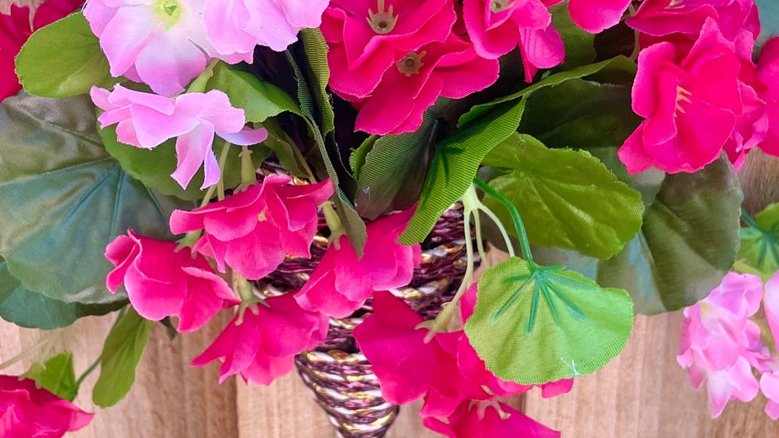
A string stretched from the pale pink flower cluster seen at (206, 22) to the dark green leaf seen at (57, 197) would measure 0.133 meters.
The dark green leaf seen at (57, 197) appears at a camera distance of 0.542 meters.
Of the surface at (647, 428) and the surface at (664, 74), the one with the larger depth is the surface at (647, 428).
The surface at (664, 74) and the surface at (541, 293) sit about 0.080 meters from each other.
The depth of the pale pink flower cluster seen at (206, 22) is 0.442 meters.
